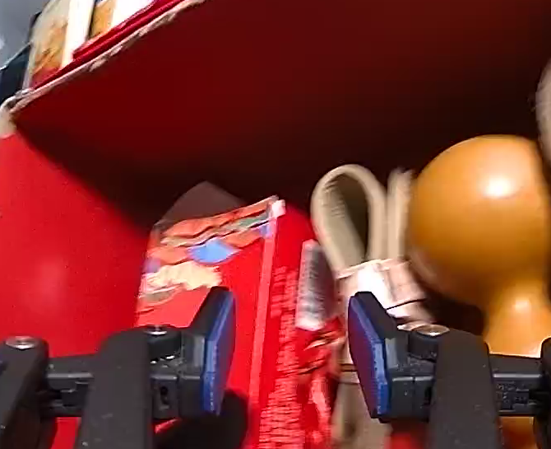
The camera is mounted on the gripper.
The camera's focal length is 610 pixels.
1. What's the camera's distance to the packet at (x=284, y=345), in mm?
In this image, the depth of the packet at (x=284, y=345) is roughly 237 mm.
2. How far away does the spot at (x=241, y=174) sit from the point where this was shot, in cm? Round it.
The spot at (x=241, y=174) has a depth from the camera of 29 cm.
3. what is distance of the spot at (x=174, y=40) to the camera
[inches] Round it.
The z-distance from the camera to the spot at (x=174, y=40) is 8 in.
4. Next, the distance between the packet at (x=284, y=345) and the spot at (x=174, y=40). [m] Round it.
Going straight from the packet at (x=284, y=345) to the spot at (x=174, y=40) covers 0.12 m.
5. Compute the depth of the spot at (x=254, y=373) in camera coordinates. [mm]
The range from the camera to the spot at (x=254, y=373) is 227 mm.
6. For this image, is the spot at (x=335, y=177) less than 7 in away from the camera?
No
